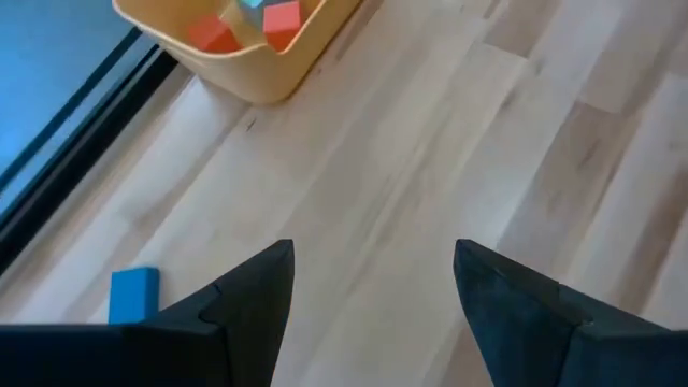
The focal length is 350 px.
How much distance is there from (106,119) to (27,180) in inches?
3.15

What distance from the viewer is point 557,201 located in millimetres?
233

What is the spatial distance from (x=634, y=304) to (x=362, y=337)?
0.17 meters

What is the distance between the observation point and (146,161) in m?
0.30

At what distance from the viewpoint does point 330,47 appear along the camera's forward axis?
0.996 ft

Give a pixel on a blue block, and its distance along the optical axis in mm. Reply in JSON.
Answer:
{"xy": [135, 292], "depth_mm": 246}

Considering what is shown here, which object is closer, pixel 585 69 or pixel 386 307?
pixel 386 307

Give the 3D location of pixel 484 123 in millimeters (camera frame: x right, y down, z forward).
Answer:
(103, -55, 259)

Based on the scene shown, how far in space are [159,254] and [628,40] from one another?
0.39m

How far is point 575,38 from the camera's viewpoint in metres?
0.27

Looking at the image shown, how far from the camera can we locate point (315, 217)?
0.26 m

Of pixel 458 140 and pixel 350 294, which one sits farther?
pixel 458 140

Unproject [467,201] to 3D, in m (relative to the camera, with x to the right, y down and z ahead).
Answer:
(0.084, 0.003, 0.243)

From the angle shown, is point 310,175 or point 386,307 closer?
point 386,307

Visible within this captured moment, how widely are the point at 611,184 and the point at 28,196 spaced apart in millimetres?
450

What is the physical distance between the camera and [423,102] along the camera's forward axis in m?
0.27

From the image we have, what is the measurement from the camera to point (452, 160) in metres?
0.25

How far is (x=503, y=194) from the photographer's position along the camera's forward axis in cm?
24.0
